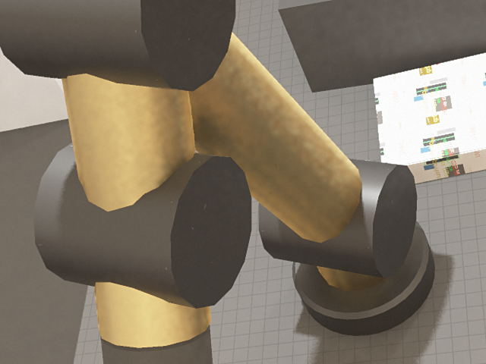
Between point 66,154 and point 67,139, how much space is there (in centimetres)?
165.5

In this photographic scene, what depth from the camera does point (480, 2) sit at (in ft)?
3.289

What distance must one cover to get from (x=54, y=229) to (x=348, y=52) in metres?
0.508

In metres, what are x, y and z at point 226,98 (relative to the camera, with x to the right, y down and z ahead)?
(-0.010, -0.050, 0.644)

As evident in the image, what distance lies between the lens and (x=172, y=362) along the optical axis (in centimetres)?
65.3

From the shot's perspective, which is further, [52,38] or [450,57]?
[450,57]

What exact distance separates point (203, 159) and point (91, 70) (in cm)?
9.2

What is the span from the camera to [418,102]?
102.7 cm

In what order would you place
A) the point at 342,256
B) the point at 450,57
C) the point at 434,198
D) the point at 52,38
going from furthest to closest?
the point at 450,57 > the point at 434,198 > the point at 342,256 > the point at 52,38

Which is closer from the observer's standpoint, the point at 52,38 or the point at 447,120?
the point at 52,38

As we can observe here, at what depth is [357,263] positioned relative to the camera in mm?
842

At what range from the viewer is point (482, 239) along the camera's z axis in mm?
940

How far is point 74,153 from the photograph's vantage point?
2.158 feet

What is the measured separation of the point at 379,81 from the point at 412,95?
4.2cm

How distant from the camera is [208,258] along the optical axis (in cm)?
63.9

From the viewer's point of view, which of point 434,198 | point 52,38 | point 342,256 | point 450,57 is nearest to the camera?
point 52,38

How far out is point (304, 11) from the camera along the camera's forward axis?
103.8cm

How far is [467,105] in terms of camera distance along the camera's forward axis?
1.004m

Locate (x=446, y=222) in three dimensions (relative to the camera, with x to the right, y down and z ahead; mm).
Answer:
(183, 37, 964)

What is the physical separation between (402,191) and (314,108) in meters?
0.267

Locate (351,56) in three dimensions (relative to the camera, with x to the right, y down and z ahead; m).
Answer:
(0.109, -0.127, 1.077)

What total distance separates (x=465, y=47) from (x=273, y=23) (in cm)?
25.3

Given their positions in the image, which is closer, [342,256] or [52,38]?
[52,38]
